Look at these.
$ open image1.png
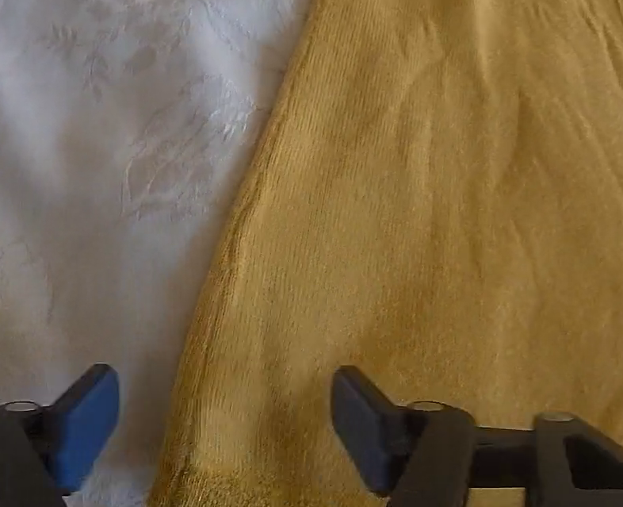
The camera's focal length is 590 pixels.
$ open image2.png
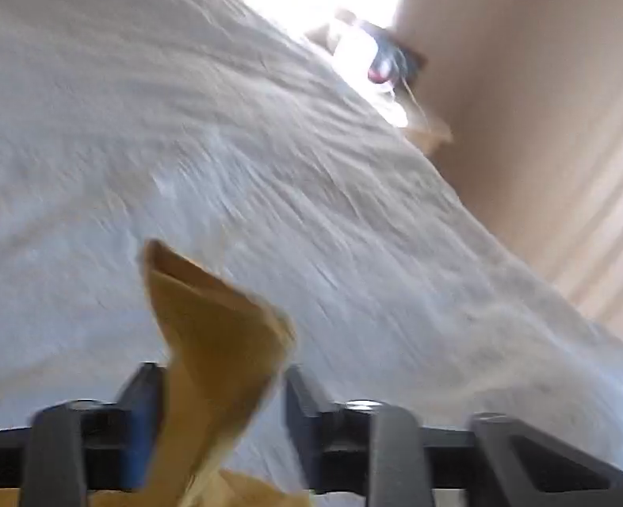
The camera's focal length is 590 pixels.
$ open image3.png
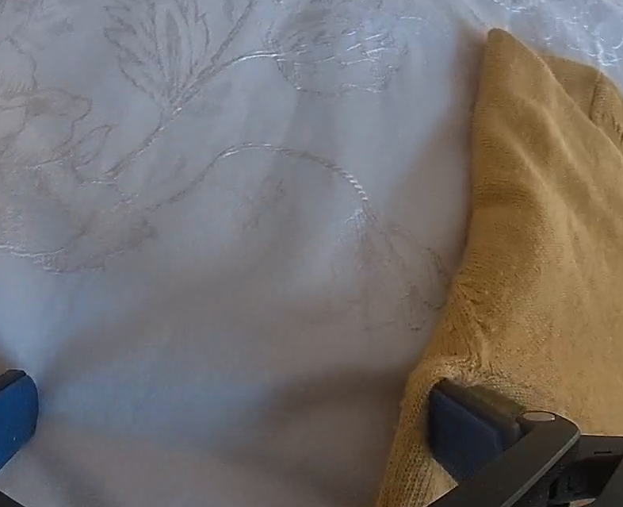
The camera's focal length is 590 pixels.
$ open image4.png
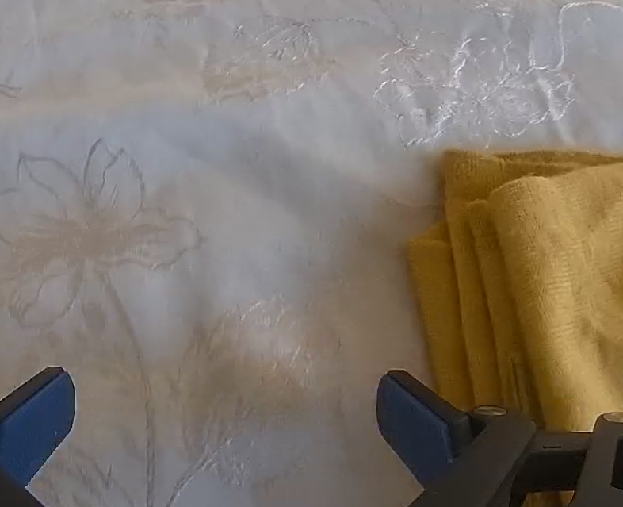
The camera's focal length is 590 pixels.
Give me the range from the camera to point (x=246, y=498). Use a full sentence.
The camera is separated from point (x=246, y=498) by 0.151m.

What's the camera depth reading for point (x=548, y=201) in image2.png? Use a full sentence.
In camera coordinates, point (x=548, y=201) in image2.png has a depth of 1.882m.

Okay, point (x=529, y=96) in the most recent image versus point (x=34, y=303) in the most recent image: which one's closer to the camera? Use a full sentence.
Checking point (x=529, y=96) in the most recent image against point (x=34, y=303) in the most recent image, the one with less depth is point (x=34, y=303) in the most recent image.

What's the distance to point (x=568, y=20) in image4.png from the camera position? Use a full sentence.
The depth at point (x=568, y=20) in image4.png is 0.248m.

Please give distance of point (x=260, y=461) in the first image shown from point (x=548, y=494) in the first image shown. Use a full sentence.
The Euclidean distance from point (x=260, y=461) in the first image shown to point (x=548, y=494) in the first image shown measures 0.109m.

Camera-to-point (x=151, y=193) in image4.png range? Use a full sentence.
From where the picture was taken, point (x=151, y=193) in image4.png is about 0.188m away.

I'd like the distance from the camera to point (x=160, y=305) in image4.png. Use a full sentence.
From where the picture was taken, point (x=160, y=305) in image4.png is about 0.172m away.

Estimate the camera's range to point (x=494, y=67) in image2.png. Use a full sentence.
Point (x=494, y=67) in image2.png is at a depth of 2.144m.

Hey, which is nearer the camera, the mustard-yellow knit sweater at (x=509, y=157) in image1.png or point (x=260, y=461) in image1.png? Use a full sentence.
The mustard-yellow knit sweater at (x=509, y=157) in image1.png and point (x=260, y=461) in image1.png differ in depth, and the closer of them is point (x=260, y=461) in image1.png.

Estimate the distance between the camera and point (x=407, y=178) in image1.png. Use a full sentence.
From the lens, point (x=407, y=178) in image1.png is about 0.215m away.

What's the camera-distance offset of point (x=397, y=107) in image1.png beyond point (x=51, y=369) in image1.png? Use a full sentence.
The depth offset of point (x=397, y=107) in image1.png relative to point (x=51, y=369) in image1.png is 0.067m.

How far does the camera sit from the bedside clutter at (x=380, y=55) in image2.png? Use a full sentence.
The distance from the camera to the bedside clutter at (x=380, y=55) in image2.png is 1.795m.

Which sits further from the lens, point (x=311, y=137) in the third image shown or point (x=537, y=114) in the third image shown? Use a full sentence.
Between point (x=537, y=114) in the third image shown and point (x=311, y=137) in the third image shown, the greater distance from the camera belongs to point (x=537, y=114) in the third image shown.

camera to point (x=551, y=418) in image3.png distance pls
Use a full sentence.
The depth at point (x=551, y=418) in image3.png is 0.098m.

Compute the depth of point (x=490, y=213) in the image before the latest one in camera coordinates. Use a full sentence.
The z-distance from the camera to point (x=490, y=213) in the image before the latest one is 0.182m.

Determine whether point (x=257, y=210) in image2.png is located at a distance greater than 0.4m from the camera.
Yes.

